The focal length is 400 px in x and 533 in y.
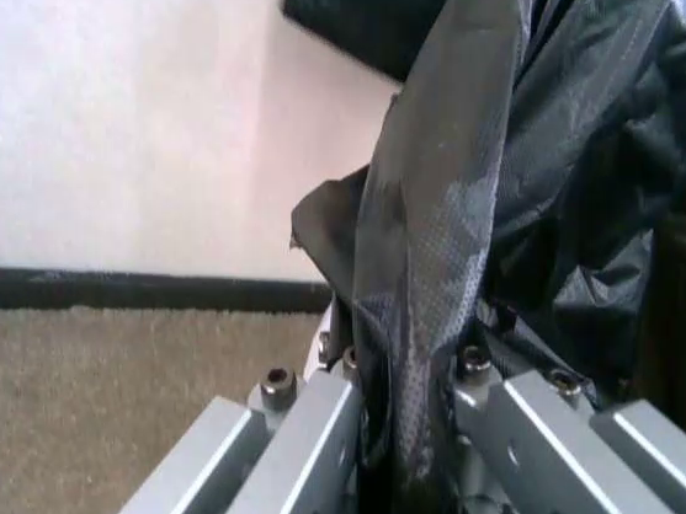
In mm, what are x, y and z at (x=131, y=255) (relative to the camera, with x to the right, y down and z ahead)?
(-233, -1, 447)

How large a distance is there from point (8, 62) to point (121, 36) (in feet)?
0.26

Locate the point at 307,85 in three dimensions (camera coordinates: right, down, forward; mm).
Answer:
(-31, -114, 354)

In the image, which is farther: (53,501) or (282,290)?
(282,290)

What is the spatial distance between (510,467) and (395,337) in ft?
0.10

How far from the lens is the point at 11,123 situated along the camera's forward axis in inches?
12.59

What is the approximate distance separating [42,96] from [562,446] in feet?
1.25

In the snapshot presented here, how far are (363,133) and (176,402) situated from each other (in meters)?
0.32

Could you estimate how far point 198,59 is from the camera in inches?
12.49

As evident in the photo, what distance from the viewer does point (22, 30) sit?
279 millimetres

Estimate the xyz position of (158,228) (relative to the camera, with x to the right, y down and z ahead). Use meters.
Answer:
(-0.195, -0.023, 0.428)

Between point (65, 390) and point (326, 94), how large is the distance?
0.37 m

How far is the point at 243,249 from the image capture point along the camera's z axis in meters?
0.48

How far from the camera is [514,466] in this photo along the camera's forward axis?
7.6 centimetres

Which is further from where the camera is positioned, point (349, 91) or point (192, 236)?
point (192, 236)

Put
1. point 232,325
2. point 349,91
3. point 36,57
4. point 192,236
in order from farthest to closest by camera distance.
point 232,325, point 192,236, point 349,91, point 36,57

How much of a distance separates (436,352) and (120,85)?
322mm

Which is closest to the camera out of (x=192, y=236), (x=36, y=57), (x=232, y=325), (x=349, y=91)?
(x=36, y=57)

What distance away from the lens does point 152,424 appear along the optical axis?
451 mm

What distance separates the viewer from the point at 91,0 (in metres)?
0.28

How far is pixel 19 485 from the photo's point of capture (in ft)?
1.27

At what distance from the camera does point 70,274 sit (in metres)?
0.44

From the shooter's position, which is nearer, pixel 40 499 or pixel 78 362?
pixel 40 499
